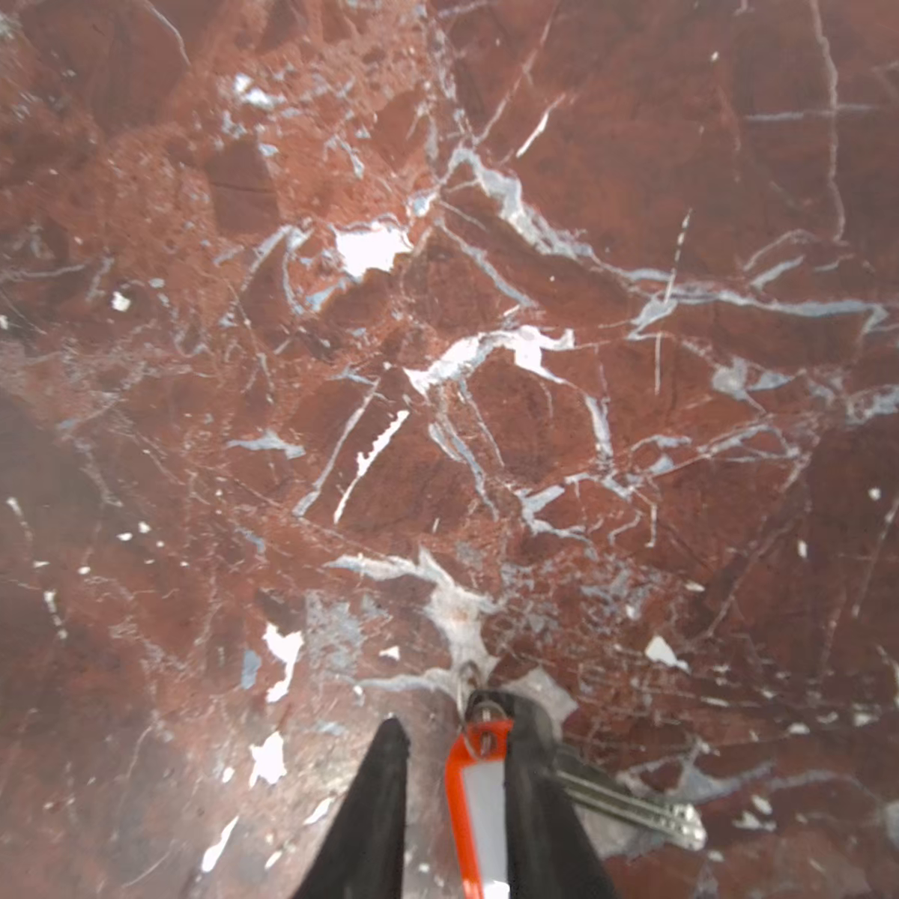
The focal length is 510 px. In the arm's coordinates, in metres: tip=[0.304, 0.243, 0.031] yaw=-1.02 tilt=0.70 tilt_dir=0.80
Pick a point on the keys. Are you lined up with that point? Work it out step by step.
Keys: at (483, 802)
Going straight down, the gripper lands at: (462, 710)
Gap right in the picture ~ 0.004 m
Gap up in the picture ~ -0.017 m
Picture right, in the arm's axes = (cos(yaw), sin(yaw)) = (cos(-1.02), sin(-1.02)) = (0.523, -0.852)
Picture up, in the arm's axes = (-sin(yaw), cos(yaw)) = (0.852, 0.523)
Move = gap right * picture right + gap up * picture up = 0.004 * (0.523, -0.852) + (-0.017) * (0.852, 0.523) = (-0.012, -0.012) m
Target = tip + move = (0.304, 0.243) + (-0.012, -0.012) = (0.292, 0.231) m
Distance to move = sqrt((-0.012)**2 + (-0.012)**2) = 0.017 m
Lined up (within 0.02 m)? 0.017 < 0.02, so yes
